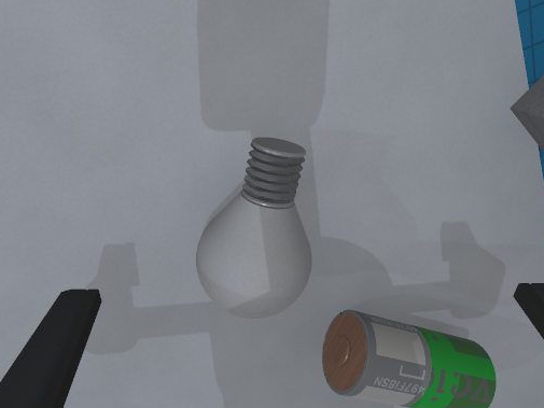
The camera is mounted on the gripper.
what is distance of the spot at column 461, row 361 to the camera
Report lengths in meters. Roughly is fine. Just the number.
0.14
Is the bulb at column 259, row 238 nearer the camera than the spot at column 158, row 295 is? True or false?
True
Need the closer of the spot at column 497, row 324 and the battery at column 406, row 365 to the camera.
battery at column 406, row 365
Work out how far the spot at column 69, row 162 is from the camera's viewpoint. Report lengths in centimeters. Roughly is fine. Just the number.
11
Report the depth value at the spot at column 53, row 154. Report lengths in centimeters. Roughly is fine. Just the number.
11
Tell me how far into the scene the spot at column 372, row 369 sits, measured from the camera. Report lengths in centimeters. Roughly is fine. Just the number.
13
